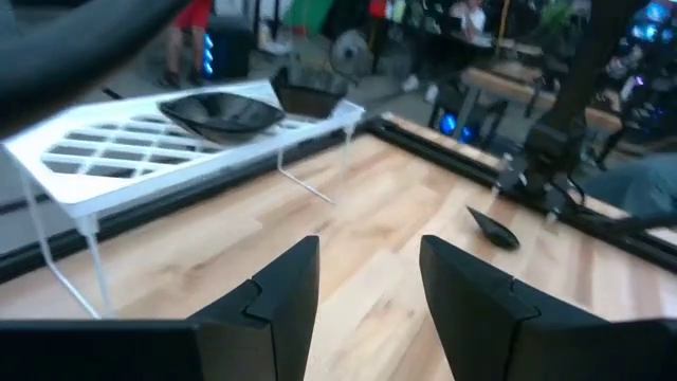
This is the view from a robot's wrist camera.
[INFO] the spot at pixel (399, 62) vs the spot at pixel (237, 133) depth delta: 436 cm.
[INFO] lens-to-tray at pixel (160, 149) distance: 31 cm.
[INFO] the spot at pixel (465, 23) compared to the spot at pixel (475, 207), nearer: The spot at pixel (475, 207).
